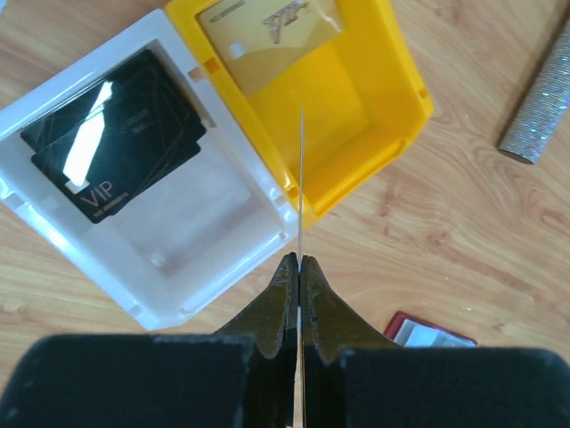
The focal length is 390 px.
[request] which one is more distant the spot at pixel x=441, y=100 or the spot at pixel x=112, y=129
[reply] The spot at pixel x=441, y=100 is the farther one.
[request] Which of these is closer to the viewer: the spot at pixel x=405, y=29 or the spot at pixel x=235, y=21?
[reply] The spot at pixel x=235, y=21, it seems.
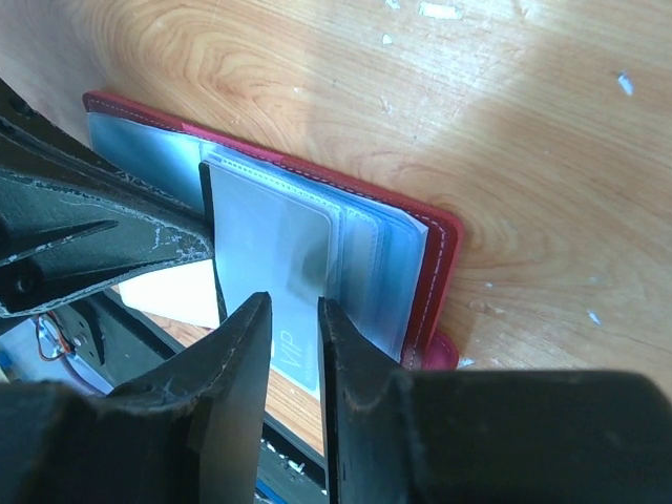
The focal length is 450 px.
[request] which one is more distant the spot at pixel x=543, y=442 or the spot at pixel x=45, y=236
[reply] The spot at pixel x=45, y=236 is the farther one.
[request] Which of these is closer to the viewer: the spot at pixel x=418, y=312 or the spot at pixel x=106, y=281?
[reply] The spot at pixel x=418, y=312, it seems.
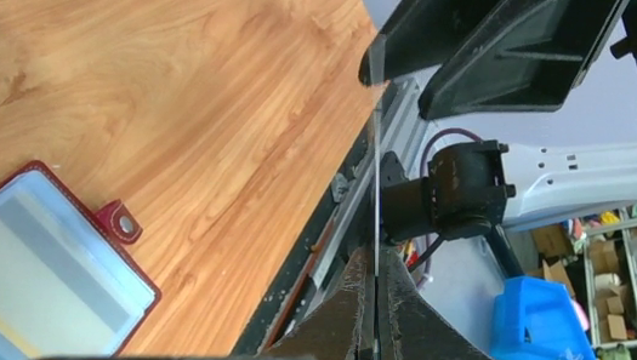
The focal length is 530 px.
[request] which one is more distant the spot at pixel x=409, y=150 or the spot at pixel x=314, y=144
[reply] The spot at pixel x=409, y=150 is the farther one.
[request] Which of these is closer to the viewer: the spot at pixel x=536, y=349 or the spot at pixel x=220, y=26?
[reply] The spot at pixel x=220, y=26, it seems.
